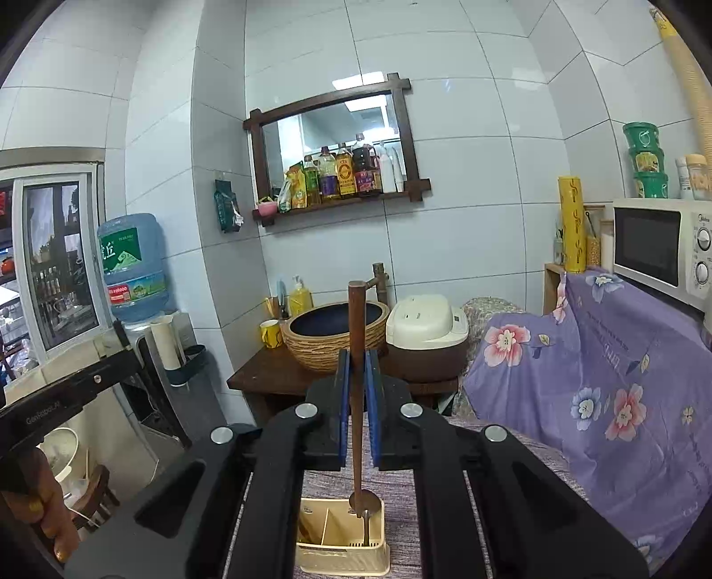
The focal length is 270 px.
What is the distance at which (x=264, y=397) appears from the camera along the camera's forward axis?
906mm

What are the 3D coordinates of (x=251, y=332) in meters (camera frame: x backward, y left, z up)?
(-1.101, 0.451, -0.191)

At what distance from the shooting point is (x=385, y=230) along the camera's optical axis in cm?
112.5

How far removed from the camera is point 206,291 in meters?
0.892

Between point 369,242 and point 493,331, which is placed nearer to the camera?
point 493,331

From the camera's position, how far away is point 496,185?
98.3 centimetres

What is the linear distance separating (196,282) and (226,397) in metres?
0.508

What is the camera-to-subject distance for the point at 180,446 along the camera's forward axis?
761mm

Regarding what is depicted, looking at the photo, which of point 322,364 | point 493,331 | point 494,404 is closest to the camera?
point 494,404

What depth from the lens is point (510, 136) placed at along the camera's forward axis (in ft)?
2.983

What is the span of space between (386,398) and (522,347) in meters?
0.729

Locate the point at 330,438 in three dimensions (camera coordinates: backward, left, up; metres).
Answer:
(-0.068, 0.007, -0.042)

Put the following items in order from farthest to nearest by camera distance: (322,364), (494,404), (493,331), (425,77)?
(425,77) > (322,364) > (493,331) > (494,404)

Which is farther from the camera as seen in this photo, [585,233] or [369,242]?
[369,242]

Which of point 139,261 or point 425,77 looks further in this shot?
point 425,77

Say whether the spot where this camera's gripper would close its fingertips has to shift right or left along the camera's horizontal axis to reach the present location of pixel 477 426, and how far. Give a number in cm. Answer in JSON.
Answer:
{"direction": "right", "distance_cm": 26.9}

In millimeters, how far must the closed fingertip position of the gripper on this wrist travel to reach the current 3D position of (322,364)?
746

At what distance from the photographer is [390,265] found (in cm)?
116.0

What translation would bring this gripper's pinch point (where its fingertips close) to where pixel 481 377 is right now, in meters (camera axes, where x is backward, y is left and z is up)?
(-0.557, -0.352, -0.218)

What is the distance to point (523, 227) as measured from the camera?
1.002 metres

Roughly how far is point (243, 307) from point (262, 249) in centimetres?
32.2

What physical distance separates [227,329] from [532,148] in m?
1.482

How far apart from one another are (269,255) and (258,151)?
0.508 m

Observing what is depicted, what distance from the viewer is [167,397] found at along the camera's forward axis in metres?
0.754

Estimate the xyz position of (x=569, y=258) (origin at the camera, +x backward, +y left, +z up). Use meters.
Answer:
(-0.801, -0.809, 0.112)

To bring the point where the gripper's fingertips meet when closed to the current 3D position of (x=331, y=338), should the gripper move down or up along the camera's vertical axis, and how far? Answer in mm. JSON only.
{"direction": "down", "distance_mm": 114}

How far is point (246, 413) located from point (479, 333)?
3.174 feet
